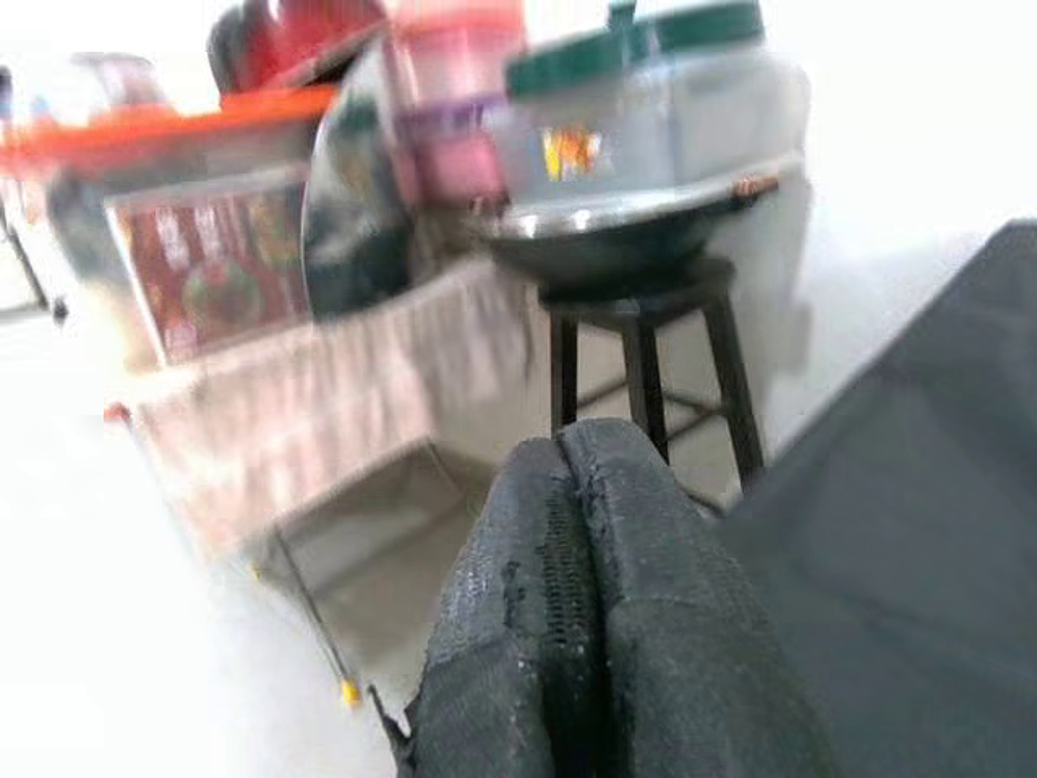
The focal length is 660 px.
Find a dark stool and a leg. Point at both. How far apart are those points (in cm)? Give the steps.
Dark stool: pixel (686, 287), depth: about 79.6 cm
Leg: pixel (639, 336), depth: about 79.8 cm
Gap across the image: about 8.2 cm
Depth gap = 79.8 - 79.6 = 0.2 cm
Total distance = sqrt(gap across the image^2 + depth gap^2) = sqrt(8.2^2 + 0.2^2) = 8.2 cm
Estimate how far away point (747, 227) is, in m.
0.933
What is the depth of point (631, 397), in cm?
83.3
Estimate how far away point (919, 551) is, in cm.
27.3
